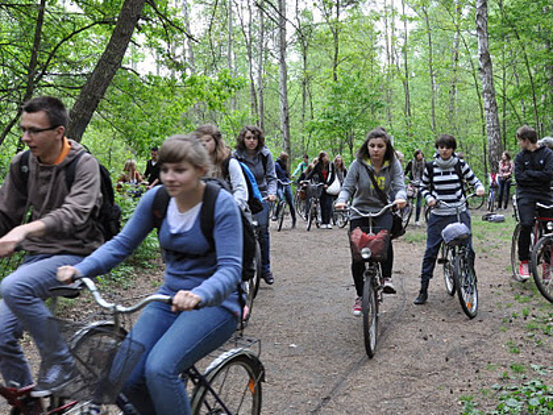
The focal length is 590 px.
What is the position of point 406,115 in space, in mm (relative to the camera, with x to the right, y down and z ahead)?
(7927, -5626, 35525)

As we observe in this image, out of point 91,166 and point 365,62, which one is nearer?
point 91,166

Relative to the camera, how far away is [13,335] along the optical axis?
3.23 meters

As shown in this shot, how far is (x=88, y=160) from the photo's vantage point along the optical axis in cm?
351

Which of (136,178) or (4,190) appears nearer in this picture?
(4,190)

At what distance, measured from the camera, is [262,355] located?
5949 millimetres

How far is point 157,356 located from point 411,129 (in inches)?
973

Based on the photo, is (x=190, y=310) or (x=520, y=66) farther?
(x=520, y=66)

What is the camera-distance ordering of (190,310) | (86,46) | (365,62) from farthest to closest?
1. (365,62)
2. (86,46)
3. (190,310)

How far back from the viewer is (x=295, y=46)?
25.6 m

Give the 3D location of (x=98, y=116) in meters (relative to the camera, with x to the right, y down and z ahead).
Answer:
(-3.59, -1.84, 12.13)

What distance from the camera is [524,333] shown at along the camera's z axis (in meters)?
6.30

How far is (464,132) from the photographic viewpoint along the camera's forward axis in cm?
3737

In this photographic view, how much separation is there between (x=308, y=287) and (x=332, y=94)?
1464 cm

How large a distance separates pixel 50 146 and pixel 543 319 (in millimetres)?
5745

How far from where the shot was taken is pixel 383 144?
623cm

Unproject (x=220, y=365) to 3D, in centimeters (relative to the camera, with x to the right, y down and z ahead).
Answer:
(-29, 82, 314)

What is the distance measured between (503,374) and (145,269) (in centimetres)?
593

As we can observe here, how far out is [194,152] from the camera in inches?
112

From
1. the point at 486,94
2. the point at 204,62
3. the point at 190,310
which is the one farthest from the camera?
the point at 486,94

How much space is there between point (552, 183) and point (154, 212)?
660cm

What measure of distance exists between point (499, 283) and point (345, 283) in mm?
2296

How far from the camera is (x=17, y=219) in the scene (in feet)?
11.6
